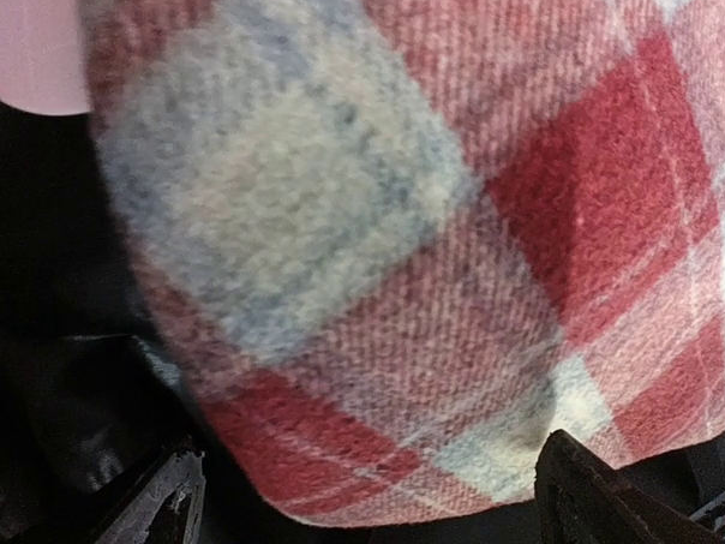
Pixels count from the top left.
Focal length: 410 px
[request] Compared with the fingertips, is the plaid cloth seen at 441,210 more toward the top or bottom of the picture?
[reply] The plaid cloth seen at 441,210 is closer to the top edge than the fingertips.
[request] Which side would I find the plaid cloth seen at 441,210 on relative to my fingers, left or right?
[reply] Should be right.
